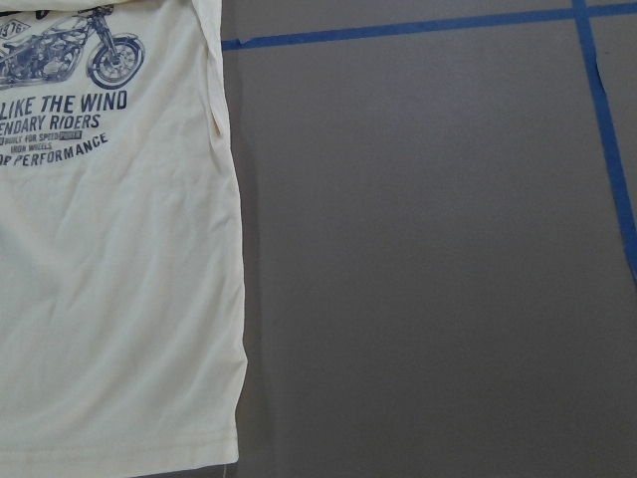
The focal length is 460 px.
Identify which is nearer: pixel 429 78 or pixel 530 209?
pixel 530 209

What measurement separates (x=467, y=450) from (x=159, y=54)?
36.5 centimetres

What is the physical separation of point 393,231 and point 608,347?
146 mm

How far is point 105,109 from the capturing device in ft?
1.198

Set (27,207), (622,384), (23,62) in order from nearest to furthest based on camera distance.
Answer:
(622,384) → (27,207) → (23,62)

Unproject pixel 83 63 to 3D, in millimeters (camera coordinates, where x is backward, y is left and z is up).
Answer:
(-383, 197, 146)

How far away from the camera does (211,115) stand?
0.346m

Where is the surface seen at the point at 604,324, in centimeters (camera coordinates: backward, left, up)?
(-27.9, -17.3, -5.3)

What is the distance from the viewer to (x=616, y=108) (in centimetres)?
32.0

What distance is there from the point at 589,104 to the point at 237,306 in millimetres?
282

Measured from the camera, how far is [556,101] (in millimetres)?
327

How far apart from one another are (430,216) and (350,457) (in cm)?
16.0

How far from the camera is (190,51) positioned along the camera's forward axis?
369 millimetres

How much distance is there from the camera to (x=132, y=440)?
284mm

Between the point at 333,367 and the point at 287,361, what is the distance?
1.19 inches

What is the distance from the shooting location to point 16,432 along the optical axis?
294mm

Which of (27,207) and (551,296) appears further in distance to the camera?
(27,207)

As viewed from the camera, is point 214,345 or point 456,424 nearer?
point 456,424

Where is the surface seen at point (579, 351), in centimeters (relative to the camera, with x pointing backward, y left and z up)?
(-27.6, -15.6, -6.8)

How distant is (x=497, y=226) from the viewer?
30.5 cm

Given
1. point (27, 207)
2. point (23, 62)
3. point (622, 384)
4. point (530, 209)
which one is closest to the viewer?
point (622, 384)

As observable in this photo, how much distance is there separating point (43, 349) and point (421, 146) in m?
0.295

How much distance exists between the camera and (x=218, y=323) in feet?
0.985
